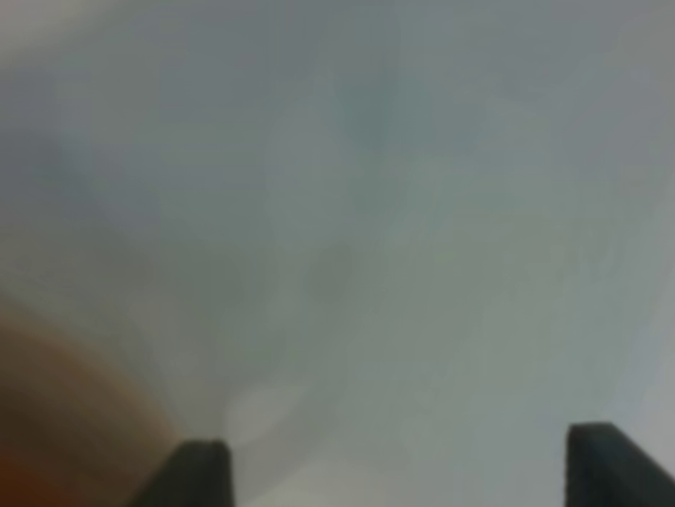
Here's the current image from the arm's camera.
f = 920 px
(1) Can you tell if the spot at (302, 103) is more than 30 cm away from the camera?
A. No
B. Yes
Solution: A
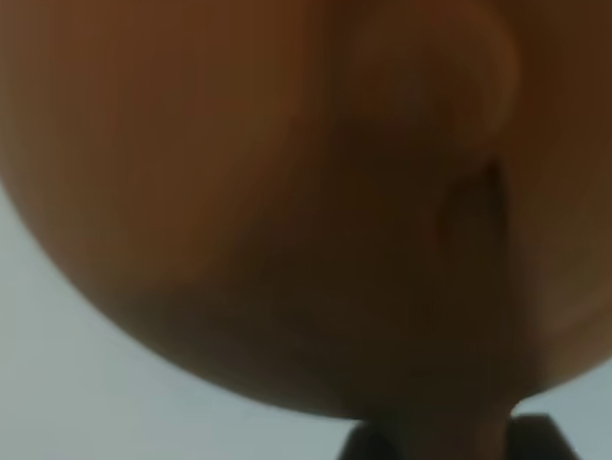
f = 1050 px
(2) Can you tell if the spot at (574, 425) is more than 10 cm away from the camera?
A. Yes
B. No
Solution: A
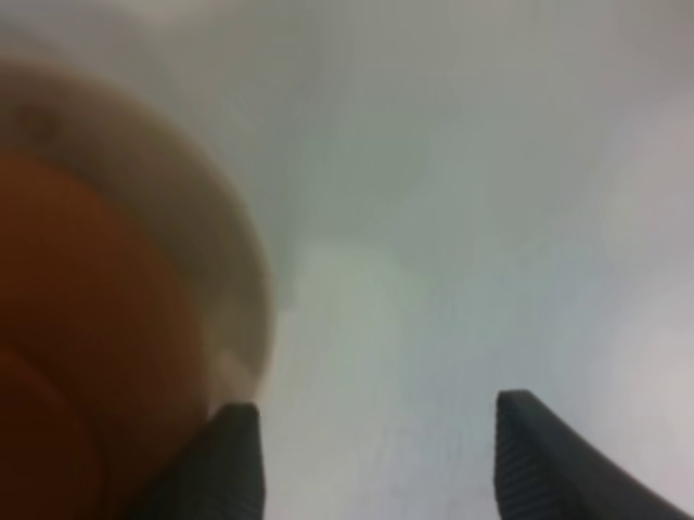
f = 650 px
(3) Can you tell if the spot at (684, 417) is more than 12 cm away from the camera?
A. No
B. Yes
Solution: B
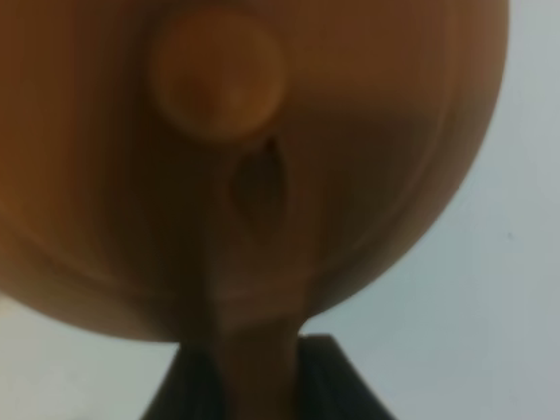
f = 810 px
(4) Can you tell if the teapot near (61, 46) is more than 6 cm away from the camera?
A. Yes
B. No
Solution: A
